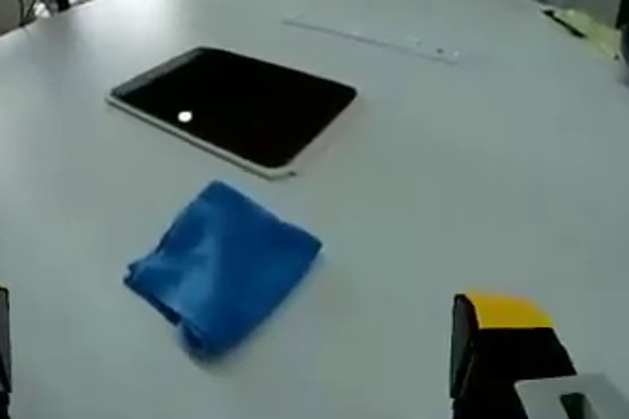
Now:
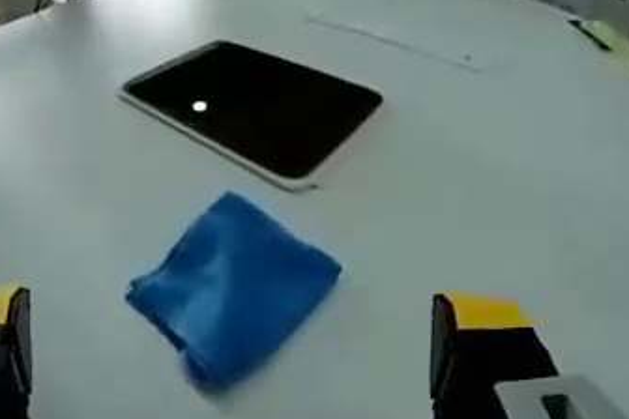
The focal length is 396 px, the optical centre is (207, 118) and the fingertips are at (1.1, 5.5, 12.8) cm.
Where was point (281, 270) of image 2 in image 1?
[266, 249]
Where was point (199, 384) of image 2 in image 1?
[194, 352]
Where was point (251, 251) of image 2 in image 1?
[239, 234]
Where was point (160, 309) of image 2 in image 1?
[155, 289]
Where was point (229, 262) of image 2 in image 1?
[218, 244]
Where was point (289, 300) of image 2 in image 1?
[275, 275]
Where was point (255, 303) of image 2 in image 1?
[244, 280]
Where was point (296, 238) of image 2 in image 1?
[280, 220]
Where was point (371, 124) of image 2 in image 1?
[346, 117]
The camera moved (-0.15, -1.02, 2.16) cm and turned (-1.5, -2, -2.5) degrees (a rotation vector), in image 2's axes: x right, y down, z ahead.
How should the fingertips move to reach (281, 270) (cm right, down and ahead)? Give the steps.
In image 1: (266, 249)
Lens distortion: too large to triangulate
Depth by eye ≈ 20.3 cm
Right of the camera ≈ 4.1 cm
Down from the camera ≈ 8.4 cm
From the fingertips = (right, down, depth) - fingertips = (4.1, 8.4, 20.3) - (1.1, 5.5, 12.8) = (3.0, 2.9, 7.5) cm
If I closed now, would that point be between the fingertips? no
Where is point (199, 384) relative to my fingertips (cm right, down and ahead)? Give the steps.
In image 1: (194, 352)
Lens distortion: too large to triangulate
Depth by eye ≈ 16.4 cm
Right of the camera ≈ -0.4 cm
Down from the camera ≈ 13.3 cm
From the fingertips = (right, down, depth) - fingertips = (-0.4, 13.3, 16.4) - (1.1, 5.5, 12.8) = (-1.5, 7.8, 3.6) cm
If I closed now, would that point be between the fingertips? no
